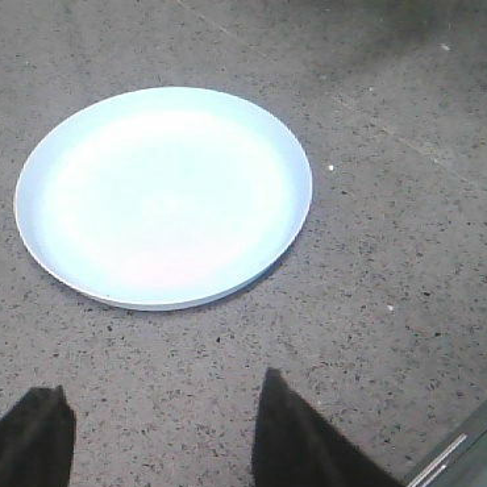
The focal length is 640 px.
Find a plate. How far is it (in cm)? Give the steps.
Position in the image: (165, 196)
Endpoints: (15, 198), (309, 198)
Span in the image = 309 - 15 = 294 px
Physical span ≈ 18.0 cm
Depth = focal length · physical span / span in the image = 640 · 18.0 / 294 = 39.2 cm
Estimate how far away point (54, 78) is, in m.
0.504
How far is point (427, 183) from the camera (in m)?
0.405
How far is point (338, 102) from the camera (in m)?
0.458
